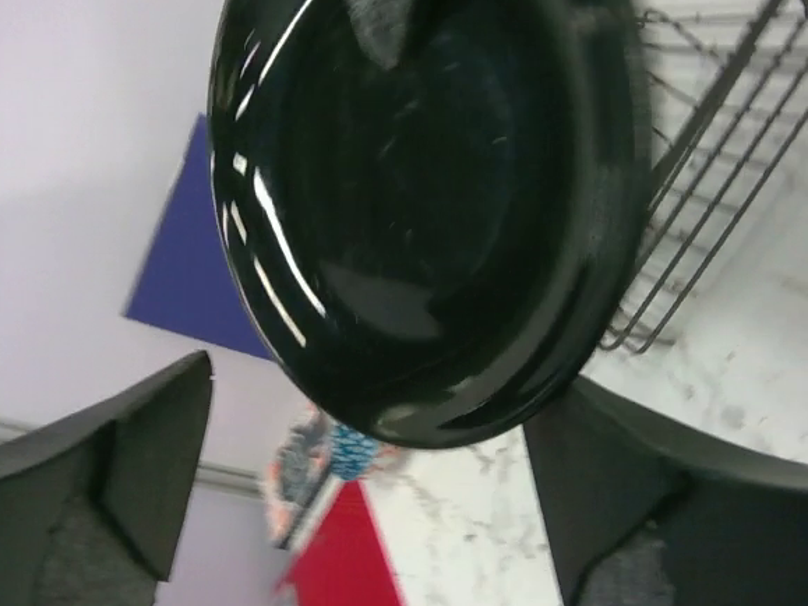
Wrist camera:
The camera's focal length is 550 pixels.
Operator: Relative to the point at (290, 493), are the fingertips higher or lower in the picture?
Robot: Higher
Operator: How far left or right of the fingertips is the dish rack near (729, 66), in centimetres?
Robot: Right 18.1 cm
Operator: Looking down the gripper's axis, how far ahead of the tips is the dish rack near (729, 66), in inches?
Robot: 7.0 in
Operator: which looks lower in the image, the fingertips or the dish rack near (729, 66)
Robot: The fingertips
